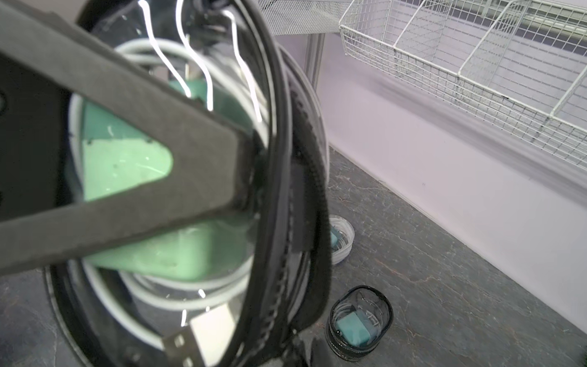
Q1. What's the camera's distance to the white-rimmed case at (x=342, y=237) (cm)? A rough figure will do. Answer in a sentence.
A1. Relative to the camera, the white-rimmed case at (x=342, y=237) sits at a depth of 52 cm.

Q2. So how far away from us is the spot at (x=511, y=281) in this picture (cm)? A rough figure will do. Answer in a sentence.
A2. Looking through the camera, the spot at (x=511, y=281) is about 52 cm away.

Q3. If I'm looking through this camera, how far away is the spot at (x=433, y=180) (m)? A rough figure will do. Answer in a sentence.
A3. From the viewpoint of this photo, the spot at (x=433, y=180) is 0.62 m away.

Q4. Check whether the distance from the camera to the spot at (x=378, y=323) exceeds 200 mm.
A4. Yes.

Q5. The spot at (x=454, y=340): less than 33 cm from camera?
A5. No.

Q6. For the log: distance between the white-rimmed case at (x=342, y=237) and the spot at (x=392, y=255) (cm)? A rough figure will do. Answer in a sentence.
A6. Measured in 3D, the distance from the white-rimmed case at (x=342, y=237) to the spot at (x=392, y=255) is 11 cm.

